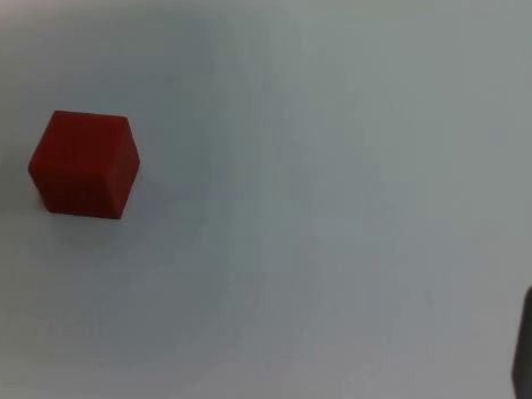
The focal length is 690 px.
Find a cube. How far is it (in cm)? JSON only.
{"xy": [85, 163], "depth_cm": 42.1}
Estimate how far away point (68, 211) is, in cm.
45.7
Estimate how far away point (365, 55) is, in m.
0.56
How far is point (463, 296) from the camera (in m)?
0.42
